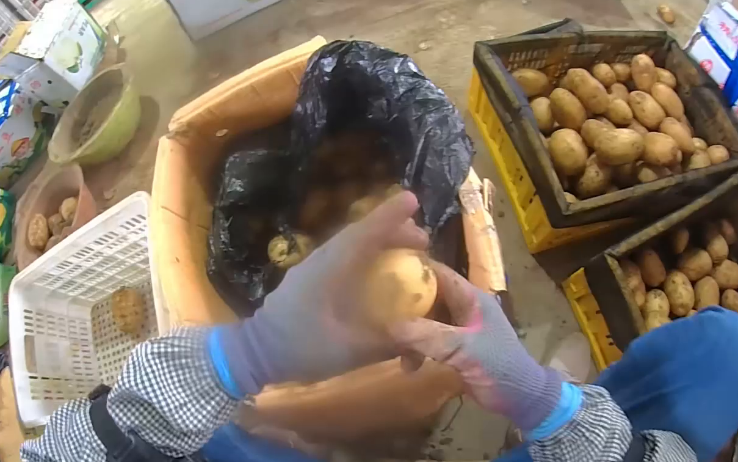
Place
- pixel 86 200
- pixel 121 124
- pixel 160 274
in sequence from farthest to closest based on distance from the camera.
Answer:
pixel 121 124, pixel 86 200, pixel 160 274

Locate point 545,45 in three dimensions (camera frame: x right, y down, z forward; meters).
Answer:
(0.390, -0.428, 0.702)

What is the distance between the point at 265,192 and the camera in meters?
0.618

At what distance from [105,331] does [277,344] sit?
0.913 metres

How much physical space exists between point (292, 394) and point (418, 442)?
1.298 ft

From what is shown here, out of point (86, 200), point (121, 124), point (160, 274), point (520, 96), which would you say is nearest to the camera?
point (160, 274)

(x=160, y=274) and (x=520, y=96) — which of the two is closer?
(x=160, y=274)

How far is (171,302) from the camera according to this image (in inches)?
16.96

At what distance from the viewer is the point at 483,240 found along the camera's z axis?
1.293 feet

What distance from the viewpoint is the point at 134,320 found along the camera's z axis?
781 millimetres

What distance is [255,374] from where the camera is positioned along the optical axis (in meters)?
0.230

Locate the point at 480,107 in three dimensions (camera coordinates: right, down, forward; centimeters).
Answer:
(25.9, -29.6, 82.6)

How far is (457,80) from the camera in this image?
0.993m

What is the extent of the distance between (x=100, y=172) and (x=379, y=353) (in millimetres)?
1277

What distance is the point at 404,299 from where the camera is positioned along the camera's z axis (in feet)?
0.787

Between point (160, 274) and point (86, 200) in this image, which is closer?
point (160, 274)

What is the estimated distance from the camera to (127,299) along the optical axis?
2.538 ft

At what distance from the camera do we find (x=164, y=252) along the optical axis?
1.513 ft

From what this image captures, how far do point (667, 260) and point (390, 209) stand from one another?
0.780m

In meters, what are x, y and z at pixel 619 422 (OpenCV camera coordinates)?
(0.196, 0.141, 0.215)

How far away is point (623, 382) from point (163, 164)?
674mm

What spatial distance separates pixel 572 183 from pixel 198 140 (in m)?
0.730
